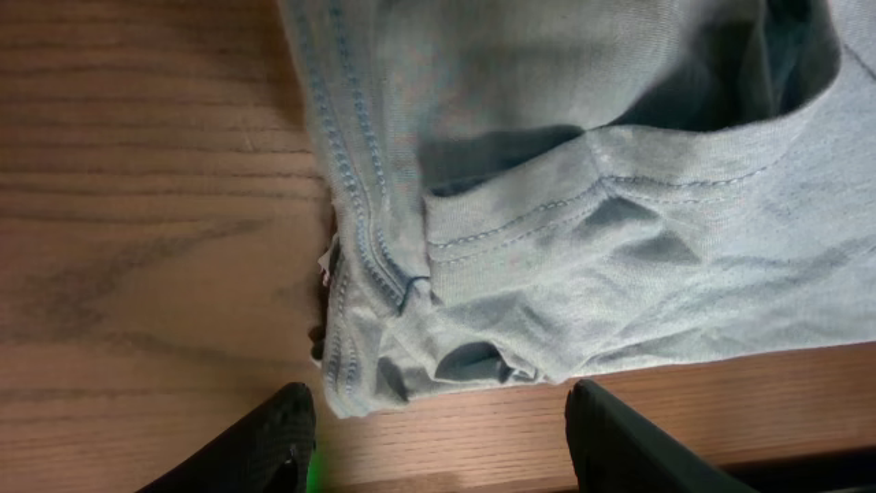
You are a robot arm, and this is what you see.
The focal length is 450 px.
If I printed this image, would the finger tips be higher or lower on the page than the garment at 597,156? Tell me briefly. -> The finger tips are lower in the image.
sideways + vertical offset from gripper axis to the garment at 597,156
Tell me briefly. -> You'd move 4.8 cm right and 3.7 cm up.
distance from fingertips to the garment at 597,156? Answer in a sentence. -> Distance from the claw tips to the garment at 597,156 is estimated at 8.8 cm.
